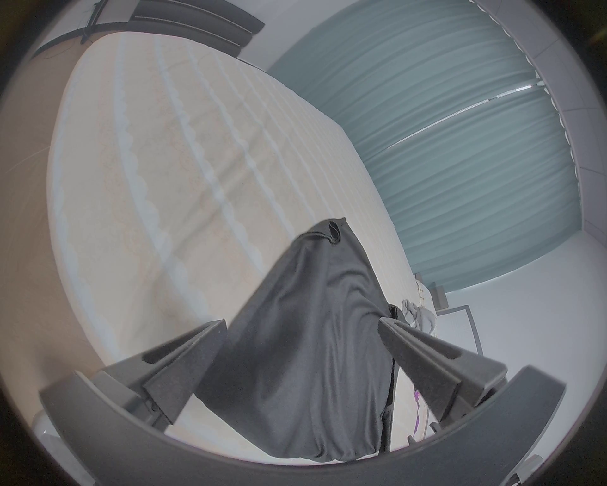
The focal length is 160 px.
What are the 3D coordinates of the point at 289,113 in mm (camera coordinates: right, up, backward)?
(-38, 379, -401)

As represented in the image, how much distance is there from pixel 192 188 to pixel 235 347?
0.153 metres

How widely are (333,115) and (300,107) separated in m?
1.140

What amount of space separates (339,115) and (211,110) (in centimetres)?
161.8

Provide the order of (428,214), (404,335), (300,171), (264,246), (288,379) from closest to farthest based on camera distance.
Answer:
(404,335) < (288,379) < (264,246) < (300,171) < (428,214)

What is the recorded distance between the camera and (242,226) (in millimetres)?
174

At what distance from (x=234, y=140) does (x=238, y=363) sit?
26.8cm

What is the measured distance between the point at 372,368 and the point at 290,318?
0.260 m

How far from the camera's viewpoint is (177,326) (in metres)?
0.097

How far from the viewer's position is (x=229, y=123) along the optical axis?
0.674 feet

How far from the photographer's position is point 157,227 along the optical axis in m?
0.108

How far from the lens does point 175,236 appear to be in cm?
11.8

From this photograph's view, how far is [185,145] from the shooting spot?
0.143m

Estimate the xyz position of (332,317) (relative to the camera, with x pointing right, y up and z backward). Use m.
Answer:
(0.045, -0.111, -0.231)

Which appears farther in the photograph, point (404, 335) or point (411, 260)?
point (411, 260)

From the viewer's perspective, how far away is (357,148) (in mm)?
1390

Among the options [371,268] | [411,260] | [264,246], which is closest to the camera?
[264,246]

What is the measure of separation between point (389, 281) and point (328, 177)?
0.416 meters

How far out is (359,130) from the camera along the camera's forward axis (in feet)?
4.292

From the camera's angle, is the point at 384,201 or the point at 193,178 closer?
the point at 193,178

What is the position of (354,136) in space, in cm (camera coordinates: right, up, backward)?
(49.3, 101.4, -134.9)

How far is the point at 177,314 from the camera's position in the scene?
0.331 feet

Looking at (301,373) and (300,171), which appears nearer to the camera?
(301,373)
